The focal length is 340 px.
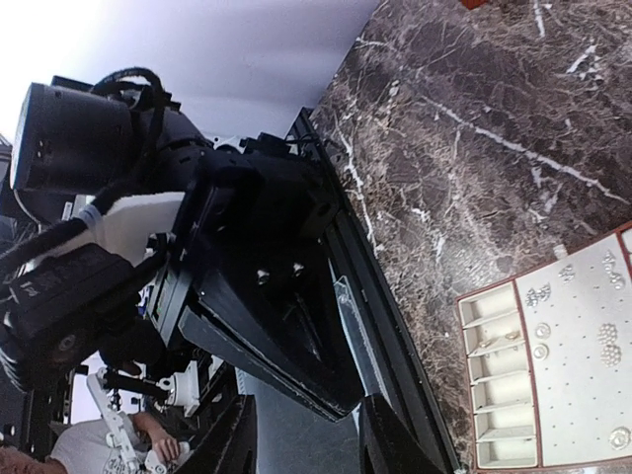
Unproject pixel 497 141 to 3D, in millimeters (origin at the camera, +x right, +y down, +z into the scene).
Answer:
(184, -93, 283)

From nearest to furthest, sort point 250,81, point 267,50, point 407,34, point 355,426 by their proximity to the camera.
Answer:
point 355,426 < point 407,34 < point 267,50 < point 250,81

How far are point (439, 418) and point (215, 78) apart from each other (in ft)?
2.205

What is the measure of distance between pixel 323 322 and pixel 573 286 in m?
0.182

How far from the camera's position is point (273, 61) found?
1.975 ft

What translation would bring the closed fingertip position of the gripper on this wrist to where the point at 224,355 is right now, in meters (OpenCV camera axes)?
(-0.035, -0.003, 0.040)

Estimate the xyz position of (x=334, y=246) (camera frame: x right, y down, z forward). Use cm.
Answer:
(4.0, 1.3, 49.5)

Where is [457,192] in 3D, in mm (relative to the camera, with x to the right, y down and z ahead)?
(154, -46, 320)

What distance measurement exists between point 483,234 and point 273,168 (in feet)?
0.757

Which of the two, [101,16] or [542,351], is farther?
[101,16]

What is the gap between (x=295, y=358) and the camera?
0.121 meters

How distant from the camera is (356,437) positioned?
1.186 feet

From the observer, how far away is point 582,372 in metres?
0.162

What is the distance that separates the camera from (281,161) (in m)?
0.152

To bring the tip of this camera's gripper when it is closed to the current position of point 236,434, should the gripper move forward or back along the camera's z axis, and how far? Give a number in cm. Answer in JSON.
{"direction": "back", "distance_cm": 2.1}

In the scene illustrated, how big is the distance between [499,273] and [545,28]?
0.250 metres

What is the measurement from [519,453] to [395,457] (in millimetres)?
238

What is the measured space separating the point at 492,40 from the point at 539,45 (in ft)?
0.211

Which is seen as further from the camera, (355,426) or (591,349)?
(355,426)

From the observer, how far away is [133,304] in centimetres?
10.8

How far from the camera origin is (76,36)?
45.6 centimetres

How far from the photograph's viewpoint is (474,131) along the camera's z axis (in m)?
0.309

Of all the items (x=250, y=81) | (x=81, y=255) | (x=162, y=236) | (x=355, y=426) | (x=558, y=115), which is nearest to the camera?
(x=81, y=255)

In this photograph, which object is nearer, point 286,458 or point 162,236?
point 162,236

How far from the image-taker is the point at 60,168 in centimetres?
13.0

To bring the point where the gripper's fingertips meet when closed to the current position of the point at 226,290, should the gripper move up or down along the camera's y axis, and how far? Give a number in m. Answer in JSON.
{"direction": "up", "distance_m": 0.032}

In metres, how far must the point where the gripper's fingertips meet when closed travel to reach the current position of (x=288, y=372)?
0.029
